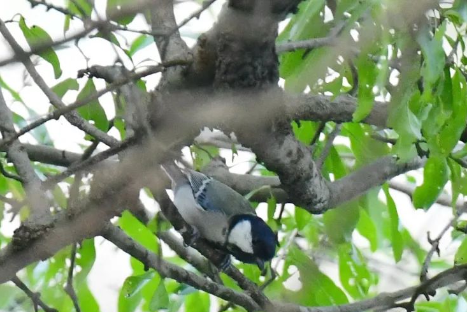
Measure longest side of the green leaf seen at column 394, row 226.
~7 centimetres
Distance of the green leaf seen at column 394, row 226 from the lens?
~107 centimetres
